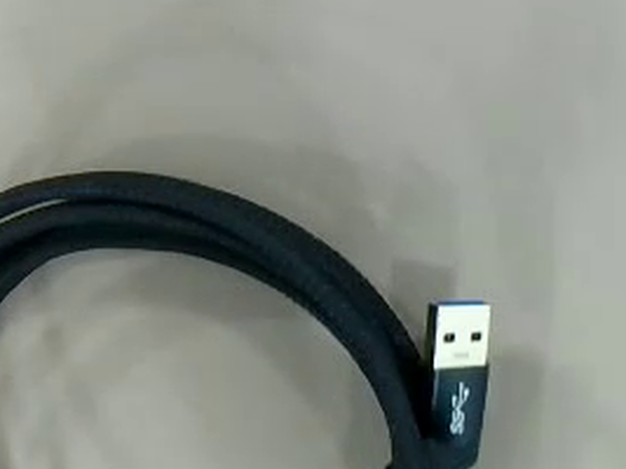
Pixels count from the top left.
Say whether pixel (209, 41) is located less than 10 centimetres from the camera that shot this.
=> no
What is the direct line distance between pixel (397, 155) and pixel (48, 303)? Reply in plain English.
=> 8.8 centimetres or so.
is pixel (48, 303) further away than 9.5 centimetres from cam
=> yes
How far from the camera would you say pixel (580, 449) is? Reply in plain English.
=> It's about 17.7 centimetres away.
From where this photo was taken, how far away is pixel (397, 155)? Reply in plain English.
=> Estimated at 17.7 centimetres.
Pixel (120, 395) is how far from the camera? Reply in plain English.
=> 19.5 centimetres or so.
